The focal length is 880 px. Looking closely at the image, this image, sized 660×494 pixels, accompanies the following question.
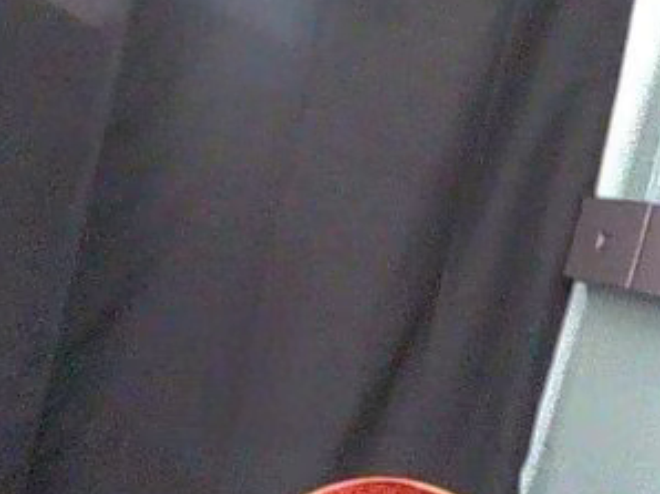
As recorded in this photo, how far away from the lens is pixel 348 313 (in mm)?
862

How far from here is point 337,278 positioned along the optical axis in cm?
85.6

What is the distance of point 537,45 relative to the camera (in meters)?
0.89

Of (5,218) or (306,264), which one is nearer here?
(5,218)

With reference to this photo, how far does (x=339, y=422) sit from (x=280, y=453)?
68 millimetres

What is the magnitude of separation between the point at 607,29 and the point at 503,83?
12.1 centimetres

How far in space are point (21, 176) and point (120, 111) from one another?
10.1 cm

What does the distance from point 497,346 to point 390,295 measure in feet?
0.42

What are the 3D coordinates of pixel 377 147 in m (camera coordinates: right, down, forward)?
(0.046, -0.096, 0.850)

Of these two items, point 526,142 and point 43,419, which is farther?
point 526,142

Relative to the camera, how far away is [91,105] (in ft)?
2.46

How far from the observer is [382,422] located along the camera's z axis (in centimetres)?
89.9

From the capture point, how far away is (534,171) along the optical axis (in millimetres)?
901

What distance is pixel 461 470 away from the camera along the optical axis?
89.7 cm

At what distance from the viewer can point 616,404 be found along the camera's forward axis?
2.817 feet

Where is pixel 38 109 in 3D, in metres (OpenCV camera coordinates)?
(-0.245, -0.115, 0.732)

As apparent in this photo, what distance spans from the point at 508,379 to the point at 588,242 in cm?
16.1

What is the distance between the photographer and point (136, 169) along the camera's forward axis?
30.50 inches

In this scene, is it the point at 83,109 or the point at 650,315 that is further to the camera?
the point at 650,315

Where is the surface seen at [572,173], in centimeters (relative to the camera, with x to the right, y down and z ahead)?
(24.8, -7.5, 90.0)

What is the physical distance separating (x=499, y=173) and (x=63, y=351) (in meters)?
0.46
